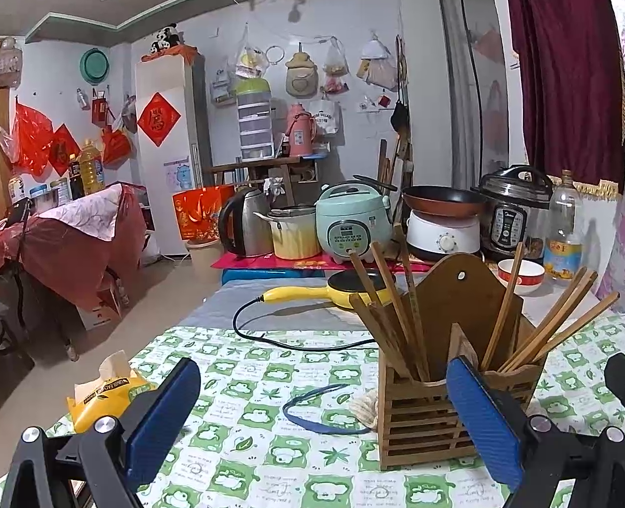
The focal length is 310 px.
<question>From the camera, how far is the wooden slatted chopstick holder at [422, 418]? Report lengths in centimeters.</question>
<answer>It's about 21.7 centimeters away.</answer>
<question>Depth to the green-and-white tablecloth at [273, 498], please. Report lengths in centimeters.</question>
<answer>It's roughly 21.3 centimeters from the lens.</answer>
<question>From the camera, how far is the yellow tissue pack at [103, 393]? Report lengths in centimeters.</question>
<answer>About 25.1 centimeters.</answer>
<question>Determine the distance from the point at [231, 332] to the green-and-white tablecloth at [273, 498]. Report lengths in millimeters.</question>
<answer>366 millimeters</answer>
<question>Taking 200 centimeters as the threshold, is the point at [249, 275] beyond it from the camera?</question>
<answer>no</answer>
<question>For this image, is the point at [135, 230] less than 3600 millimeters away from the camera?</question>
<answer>yes</answer>
